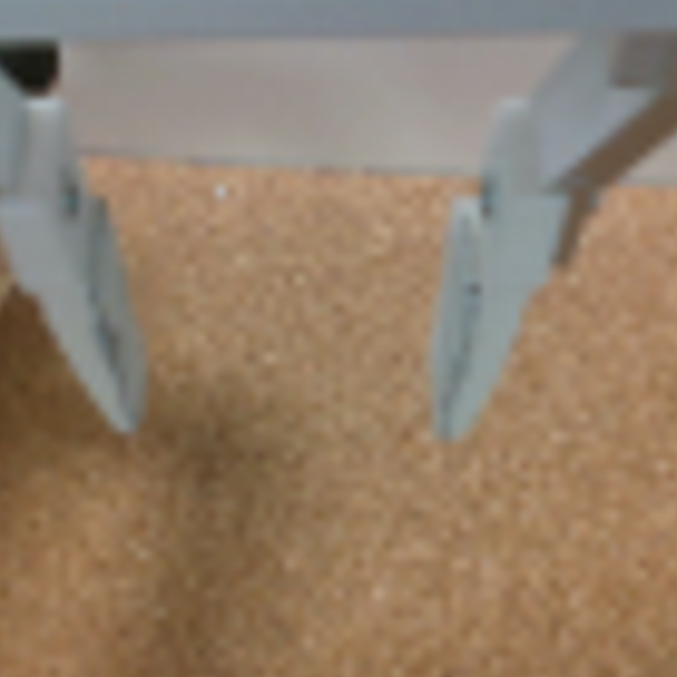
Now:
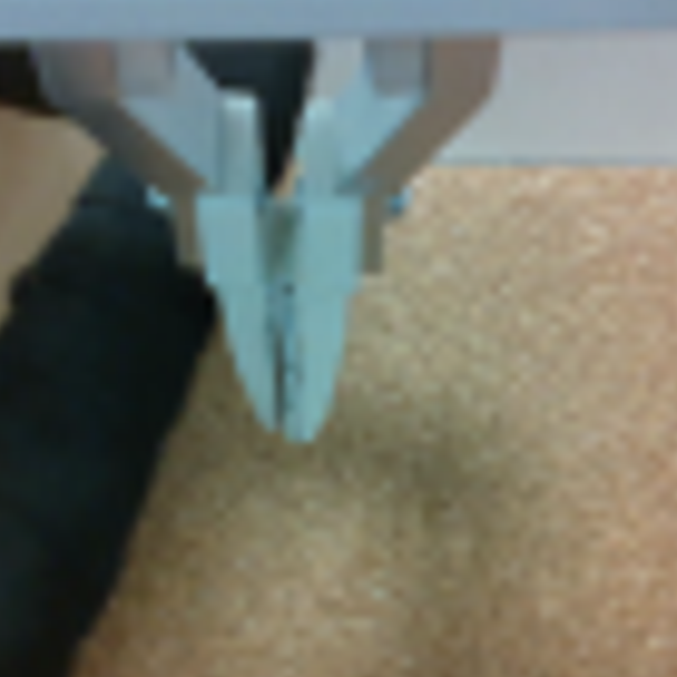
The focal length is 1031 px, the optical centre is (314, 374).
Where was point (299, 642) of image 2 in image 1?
[64, 598]
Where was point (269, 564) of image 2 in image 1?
[47, 529]
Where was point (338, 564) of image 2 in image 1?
[110, 528]
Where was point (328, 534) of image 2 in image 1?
[105, 502]
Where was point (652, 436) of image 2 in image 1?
[405, 414]
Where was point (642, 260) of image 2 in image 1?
[420, 258]
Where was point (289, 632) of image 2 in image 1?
[56, 590]
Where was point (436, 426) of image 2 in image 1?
[216, 406]
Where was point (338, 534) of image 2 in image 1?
[114, 502]
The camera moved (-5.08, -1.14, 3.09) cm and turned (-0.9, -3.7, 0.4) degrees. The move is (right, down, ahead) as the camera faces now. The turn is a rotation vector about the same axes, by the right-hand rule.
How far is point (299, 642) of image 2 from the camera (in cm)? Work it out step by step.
Same point in image 1: (64, 598)
Lens distortion: small
With the camera's turn undone = (64, 598) rotated by (0.9, 3.7, -0.4) degrees = (136, 580)
Parallax in x = 136 - 299 = -163 px
Pixels from centre = 136 - 314 = -178 px
Depth = (focal length × move right - pixels from centre × move ahead) / parallax = (1031 × (-5.08) - (-178) × 3.09) / (-163) = (-5237.48 - (-550.02)) / (-163) = -4687.46 / (-163) = 28.8 cm
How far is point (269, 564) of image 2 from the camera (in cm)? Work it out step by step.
Same point in image 1: (47, 529)
Lens distortion: small
With the camera's turn undone = (47, 529) rotated by (0.9, 3.7, -0.4) degrees = (118, 512)
Parallax in x = 118 - 269 = -151 px
Pixels from centre = 118 - 314 = -196 px
Depth = (focal length × move right - pixels from centre × move ahead) / parallax = (1031 × (-5.08) - (-196) × 3.09) / (-151) = (-5237.48 - (-605.64)) / (-151) = -4631.84 / (-151) = 30.7 cm
